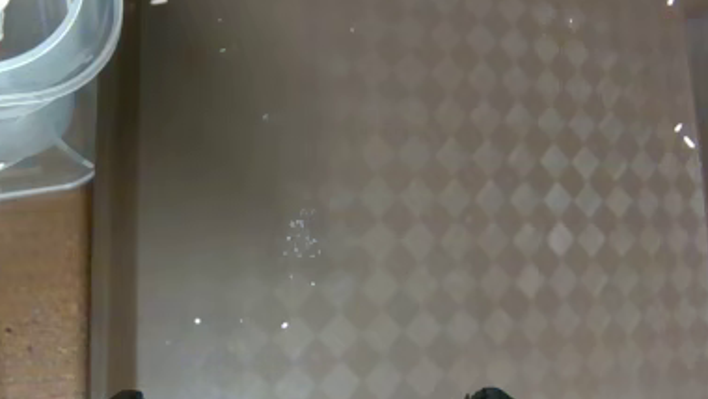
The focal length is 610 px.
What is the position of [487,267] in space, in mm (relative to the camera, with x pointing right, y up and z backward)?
(55, -29, -259)

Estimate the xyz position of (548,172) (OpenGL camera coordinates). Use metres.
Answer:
(0.087, 0.012, -0.280)

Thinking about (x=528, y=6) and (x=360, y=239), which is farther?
(x=528, y=6)

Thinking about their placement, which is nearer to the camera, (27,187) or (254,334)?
(27,187)

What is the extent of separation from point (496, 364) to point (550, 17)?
0.531ft

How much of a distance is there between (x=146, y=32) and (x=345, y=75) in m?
0.079

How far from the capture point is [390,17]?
0.258m

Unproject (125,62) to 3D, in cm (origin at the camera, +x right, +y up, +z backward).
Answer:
(-8.2, 4.9, -21.0)

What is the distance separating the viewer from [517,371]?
25.7cm

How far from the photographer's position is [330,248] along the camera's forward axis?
232 mm

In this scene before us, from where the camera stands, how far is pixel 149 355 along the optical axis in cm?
20.0

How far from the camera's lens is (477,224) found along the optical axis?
0.855 ft

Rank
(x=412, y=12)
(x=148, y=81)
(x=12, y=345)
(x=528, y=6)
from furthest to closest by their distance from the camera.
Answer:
1. (x=528, y=6)
2. (x=412, y=12)
3. (x=148, y=81)
4. (x=12, y=345)

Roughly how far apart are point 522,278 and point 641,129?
0.342 ft

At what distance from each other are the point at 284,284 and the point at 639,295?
0.565ft

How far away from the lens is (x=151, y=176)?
0.208 meters

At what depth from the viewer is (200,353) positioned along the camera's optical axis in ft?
0.677

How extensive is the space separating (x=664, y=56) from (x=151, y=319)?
27.8 centimetres

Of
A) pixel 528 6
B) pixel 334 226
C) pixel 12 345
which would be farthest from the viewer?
pixel 528 6

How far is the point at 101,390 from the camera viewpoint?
192mm

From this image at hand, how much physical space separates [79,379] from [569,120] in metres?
0.234

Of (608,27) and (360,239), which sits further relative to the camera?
(608,27)

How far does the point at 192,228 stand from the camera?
0.212 metres
